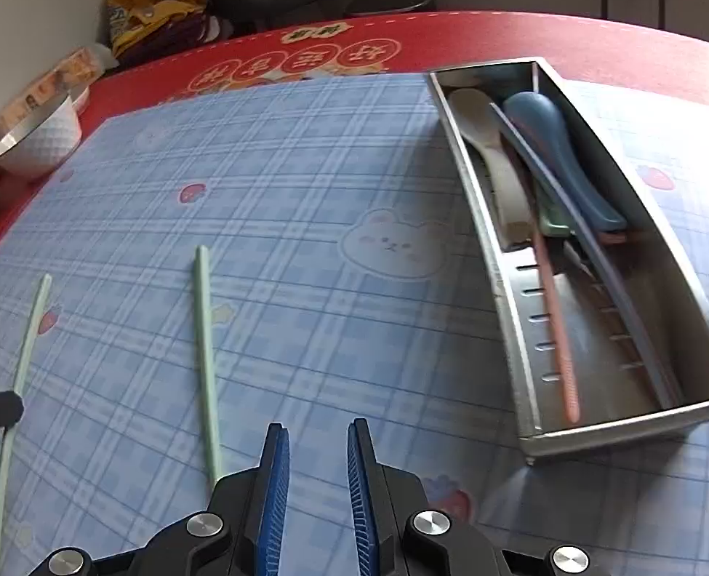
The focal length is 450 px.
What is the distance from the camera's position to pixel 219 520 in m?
0.072

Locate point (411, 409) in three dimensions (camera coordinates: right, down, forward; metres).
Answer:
(0.026, 0.053, 0.193)

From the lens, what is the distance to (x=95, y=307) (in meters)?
0.293

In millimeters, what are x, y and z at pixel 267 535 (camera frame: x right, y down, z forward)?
(-15, 45, 72)

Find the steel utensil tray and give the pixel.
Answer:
(707, 325)

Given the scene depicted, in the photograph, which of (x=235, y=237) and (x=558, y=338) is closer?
(x=558, y=338)

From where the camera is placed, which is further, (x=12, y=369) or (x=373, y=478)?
(x=12, y=369)

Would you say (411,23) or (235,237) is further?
(411,23)

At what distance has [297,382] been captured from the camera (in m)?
0.215

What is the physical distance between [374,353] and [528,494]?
98 mm

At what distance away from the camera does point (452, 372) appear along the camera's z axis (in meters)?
0.199

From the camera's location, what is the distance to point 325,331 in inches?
9.07

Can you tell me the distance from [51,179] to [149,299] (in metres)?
0.371

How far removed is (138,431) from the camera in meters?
0.216

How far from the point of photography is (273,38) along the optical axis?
1.885ft

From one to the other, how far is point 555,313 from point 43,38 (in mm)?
1157

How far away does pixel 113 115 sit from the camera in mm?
569

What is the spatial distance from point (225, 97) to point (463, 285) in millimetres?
383
